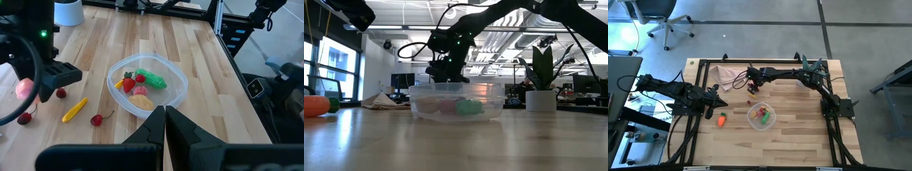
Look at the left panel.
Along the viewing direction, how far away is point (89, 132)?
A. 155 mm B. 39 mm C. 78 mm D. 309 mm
D
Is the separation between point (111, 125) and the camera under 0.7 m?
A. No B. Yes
B
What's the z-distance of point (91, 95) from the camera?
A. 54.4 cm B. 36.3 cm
B
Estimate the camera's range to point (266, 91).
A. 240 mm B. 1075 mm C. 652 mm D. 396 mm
D
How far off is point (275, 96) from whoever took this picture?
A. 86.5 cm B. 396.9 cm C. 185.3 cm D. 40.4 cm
D
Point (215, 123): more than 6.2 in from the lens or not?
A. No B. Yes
B
